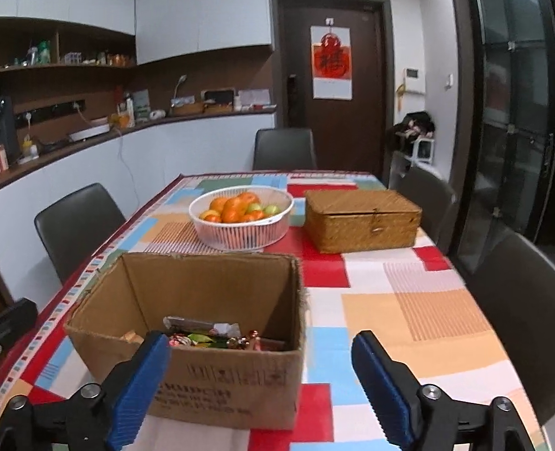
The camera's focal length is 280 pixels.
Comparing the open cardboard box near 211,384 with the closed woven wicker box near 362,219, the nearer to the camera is the open cardboard box.
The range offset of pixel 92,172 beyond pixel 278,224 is 24 inches.
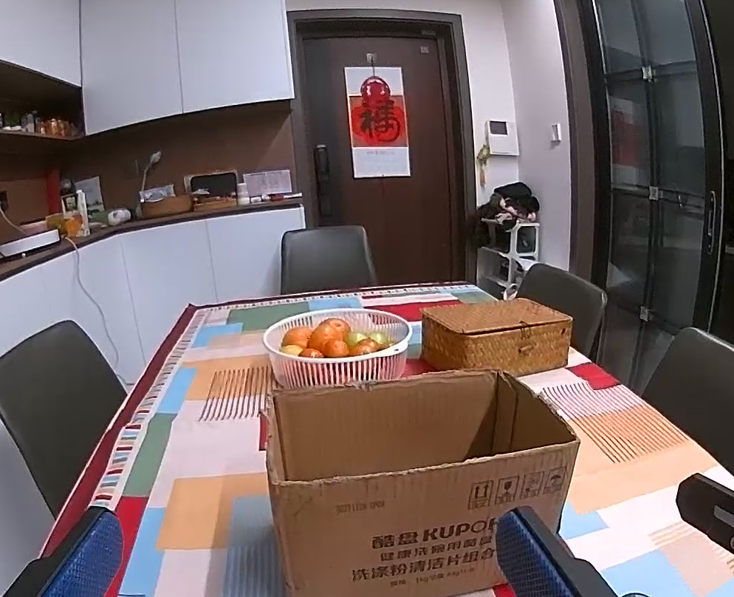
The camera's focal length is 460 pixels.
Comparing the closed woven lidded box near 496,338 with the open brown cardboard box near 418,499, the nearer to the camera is the open brown cardboard box.
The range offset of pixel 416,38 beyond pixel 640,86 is 36 inches.
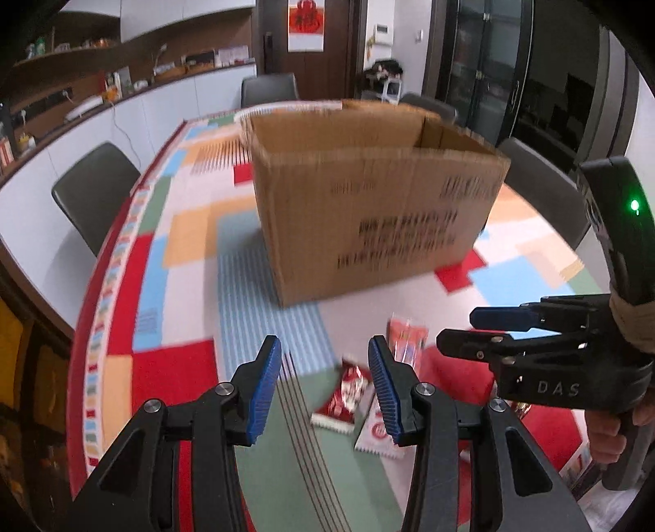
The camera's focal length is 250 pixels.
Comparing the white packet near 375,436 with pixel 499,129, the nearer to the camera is the white packet near 375,436.
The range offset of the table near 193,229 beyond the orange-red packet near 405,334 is 4 inches.
